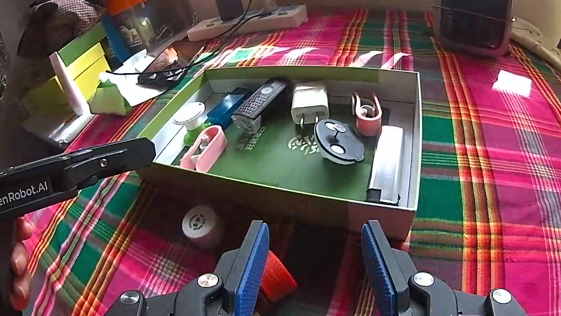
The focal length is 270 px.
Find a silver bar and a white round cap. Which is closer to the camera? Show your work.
Silver bar: pixel (387, 164), depth ≈ 19.1 cm
White round cap: pixel (202, 223), depth ≈ 16.8 cm
Comparison: 16.8 < 19.1
Answer: white round cap
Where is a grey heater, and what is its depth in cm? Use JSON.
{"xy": [474, 10], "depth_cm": 27.2}
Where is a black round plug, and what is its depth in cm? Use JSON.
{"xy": [338, 142], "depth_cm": 20.0}
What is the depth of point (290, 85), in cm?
27.1
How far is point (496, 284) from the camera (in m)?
0.125
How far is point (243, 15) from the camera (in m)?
0.460
